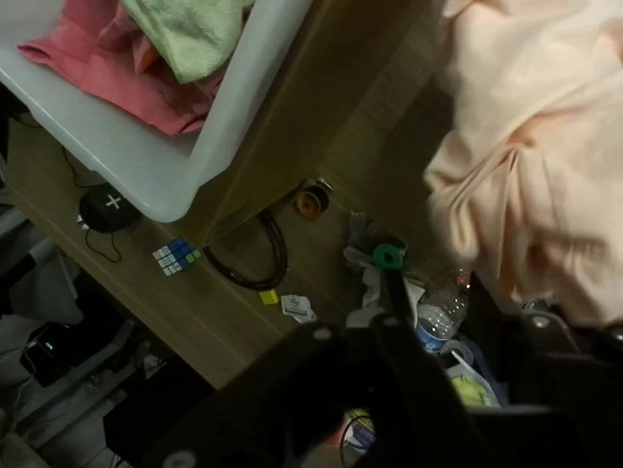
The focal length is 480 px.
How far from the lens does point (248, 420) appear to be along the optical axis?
9.1 cm

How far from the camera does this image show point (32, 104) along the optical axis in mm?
453

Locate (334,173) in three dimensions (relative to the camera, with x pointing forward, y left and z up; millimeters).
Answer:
(745, -37, 94)

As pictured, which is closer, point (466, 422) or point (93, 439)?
point (466, 422)

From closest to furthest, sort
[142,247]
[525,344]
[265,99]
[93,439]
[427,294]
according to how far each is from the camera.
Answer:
[525,344]
[265,99]
[427,294]
[142,247]
[93,439]

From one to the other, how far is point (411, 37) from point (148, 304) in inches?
35.58

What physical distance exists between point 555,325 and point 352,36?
39.6 centimetres

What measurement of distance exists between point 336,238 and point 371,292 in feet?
0.353

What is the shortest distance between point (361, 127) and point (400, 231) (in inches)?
6.64

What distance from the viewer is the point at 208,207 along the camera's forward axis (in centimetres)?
52.9

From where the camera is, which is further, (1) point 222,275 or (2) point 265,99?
(1) point 222,275

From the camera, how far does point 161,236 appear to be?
1.053 m

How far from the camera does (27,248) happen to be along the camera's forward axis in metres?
1.778

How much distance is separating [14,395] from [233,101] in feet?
9.476

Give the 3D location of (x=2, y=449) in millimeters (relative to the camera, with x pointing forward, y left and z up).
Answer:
(2356, 1439, -1010)

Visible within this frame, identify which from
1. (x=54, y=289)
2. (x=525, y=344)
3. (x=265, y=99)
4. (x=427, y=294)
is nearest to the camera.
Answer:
(x=525, y=344)

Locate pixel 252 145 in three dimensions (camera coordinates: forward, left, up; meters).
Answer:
(0.467, 0.056, 0.086)

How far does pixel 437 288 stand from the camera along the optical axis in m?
0.719

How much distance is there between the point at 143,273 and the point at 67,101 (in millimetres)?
744

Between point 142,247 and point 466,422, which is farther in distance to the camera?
point 142,247

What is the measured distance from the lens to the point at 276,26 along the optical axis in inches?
12.26

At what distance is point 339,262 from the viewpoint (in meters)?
0.820

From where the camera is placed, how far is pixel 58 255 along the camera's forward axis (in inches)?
73.25
